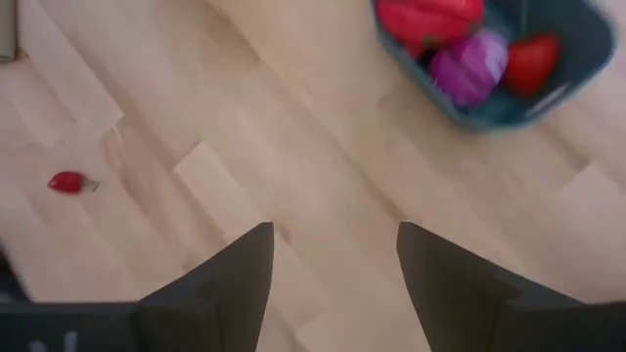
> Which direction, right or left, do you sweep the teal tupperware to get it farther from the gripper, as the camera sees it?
right
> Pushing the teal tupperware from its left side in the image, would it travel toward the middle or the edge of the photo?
the edge
